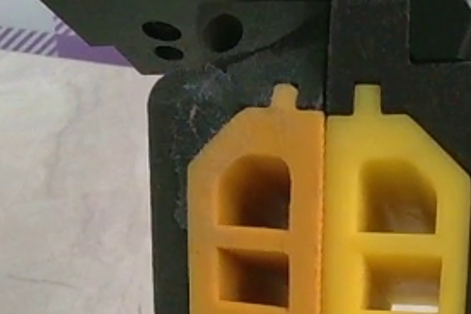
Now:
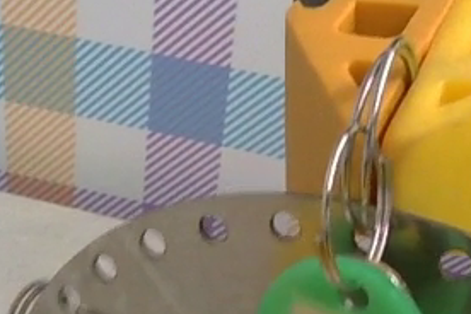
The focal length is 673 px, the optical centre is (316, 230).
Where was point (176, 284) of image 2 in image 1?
moved
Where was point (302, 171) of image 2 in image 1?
moved
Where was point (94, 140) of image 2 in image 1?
out of view
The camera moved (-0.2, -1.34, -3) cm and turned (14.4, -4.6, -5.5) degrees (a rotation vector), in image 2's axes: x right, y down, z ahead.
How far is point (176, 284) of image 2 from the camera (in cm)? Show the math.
Same point in image 1: it moved, so can't triangulate
Depth by eye ≈ 9.5 cm
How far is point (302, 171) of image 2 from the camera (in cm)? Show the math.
Same point in image 1: it moved, so can't triangulate
Depth by eye ≈ 9.8 cm
